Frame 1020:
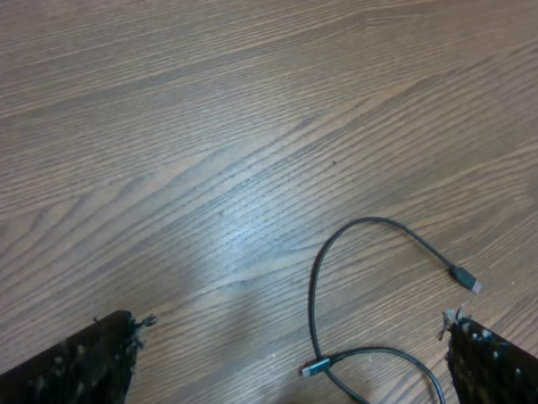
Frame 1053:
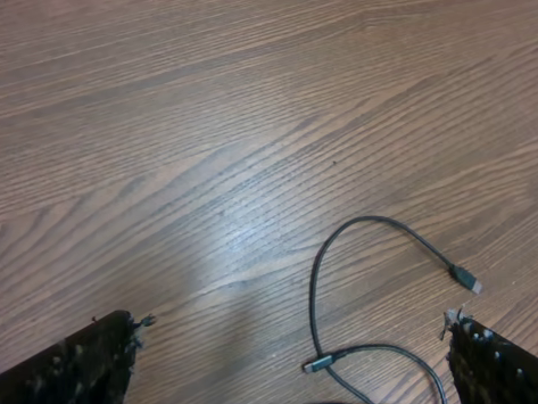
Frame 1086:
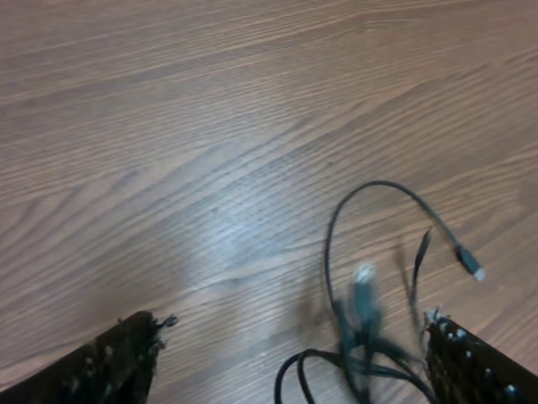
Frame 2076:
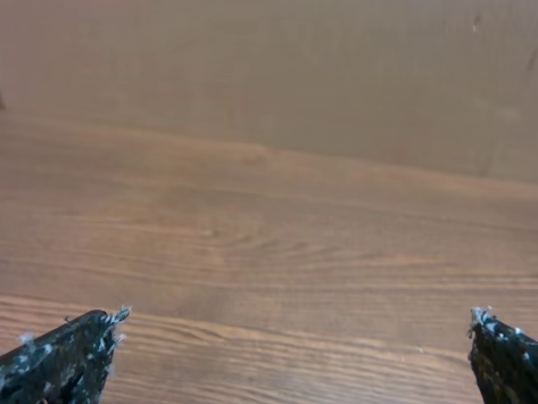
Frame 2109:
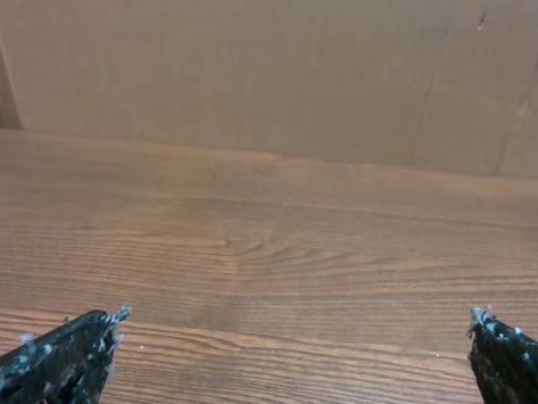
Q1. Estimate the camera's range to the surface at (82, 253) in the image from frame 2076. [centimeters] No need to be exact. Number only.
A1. 36

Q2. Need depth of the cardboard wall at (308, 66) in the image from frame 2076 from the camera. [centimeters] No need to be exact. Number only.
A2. 55

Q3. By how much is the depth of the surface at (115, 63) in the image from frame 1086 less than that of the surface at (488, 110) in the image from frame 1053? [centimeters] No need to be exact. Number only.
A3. 7

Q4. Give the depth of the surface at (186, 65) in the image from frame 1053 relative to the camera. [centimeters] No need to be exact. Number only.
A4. 38

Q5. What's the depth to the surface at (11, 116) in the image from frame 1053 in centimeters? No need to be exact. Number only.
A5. 35

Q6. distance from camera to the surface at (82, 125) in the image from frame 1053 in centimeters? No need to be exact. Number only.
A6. 36

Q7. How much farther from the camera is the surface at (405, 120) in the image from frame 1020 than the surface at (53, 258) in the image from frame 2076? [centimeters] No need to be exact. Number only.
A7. 7

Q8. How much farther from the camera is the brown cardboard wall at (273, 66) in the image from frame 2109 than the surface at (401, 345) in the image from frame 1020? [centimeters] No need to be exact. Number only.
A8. 18

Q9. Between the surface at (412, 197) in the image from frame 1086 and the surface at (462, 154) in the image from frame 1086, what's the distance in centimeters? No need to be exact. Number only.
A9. 9

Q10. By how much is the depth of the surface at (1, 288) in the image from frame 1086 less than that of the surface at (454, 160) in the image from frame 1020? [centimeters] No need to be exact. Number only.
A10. 10

